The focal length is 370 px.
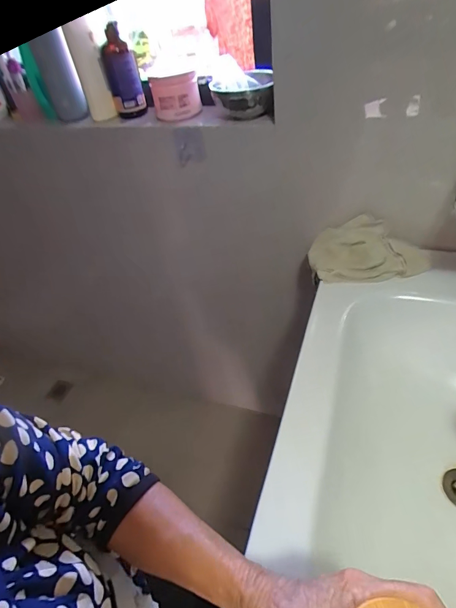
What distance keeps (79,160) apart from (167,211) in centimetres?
27.6

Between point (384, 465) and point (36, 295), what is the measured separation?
152.8 centimetres

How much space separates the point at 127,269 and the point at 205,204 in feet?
1.813

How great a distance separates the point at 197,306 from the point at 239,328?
0.578 feet

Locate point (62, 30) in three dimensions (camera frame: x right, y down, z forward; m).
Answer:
(-0.340, -0.560, 0.753)

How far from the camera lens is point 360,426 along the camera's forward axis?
64.7 cm

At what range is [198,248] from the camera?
117.1 cm

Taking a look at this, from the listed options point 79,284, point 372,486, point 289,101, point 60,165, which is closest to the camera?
point 372,486

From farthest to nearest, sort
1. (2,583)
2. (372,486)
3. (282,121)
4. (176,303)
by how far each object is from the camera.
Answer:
1. (176,303)
2. (282,121)
3. (372,486)
4. (2,583)

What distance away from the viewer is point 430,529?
1.782ft

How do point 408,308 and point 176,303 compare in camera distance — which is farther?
point 176,303

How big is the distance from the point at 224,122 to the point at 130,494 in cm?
70.7

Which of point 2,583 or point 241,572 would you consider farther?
point 241,572

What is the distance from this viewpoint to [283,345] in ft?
4.163

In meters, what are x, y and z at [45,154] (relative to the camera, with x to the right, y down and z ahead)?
(-0.520, -0.425, 1.044)

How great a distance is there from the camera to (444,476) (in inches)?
22.60

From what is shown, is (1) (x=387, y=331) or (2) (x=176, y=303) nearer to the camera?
(1) (x=387, y=331)

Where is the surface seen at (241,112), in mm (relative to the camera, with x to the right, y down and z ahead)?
(27, -375, 719)

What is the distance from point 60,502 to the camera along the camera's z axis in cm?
28.8

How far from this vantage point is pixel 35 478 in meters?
0.267

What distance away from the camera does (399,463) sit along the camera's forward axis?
1.992 feet

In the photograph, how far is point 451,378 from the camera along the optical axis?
0.614 meters

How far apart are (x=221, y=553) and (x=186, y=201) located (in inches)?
35.00
